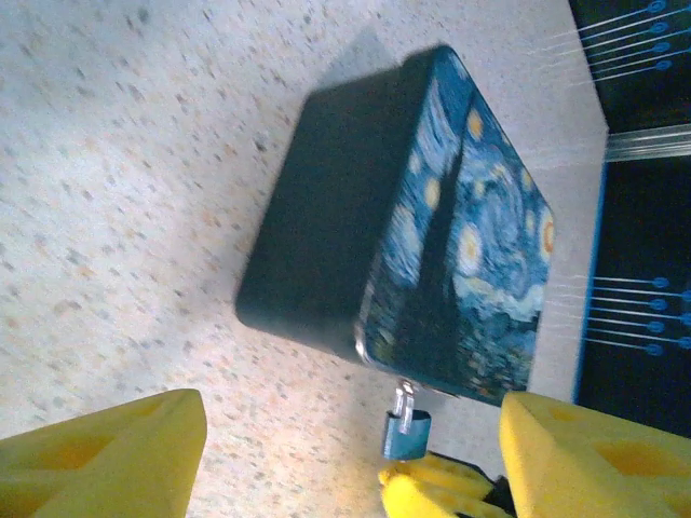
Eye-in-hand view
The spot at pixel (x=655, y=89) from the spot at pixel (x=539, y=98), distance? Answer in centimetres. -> I'd say 33.8cm.
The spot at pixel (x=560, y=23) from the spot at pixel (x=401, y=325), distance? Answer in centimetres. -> I'd say 54.5cm.
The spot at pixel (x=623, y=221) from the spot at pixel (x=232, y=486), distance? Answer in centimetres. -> I'd say 79.8cm.
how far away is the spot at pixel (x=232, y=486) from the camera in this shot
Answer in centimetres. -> About 18.7cm from the camera.
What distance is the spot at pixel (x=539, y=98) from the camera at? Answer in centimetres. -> Somewhere near 46.7cm.
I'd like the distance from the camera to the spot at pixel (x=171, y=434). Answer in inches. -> 3.1in, roughly.
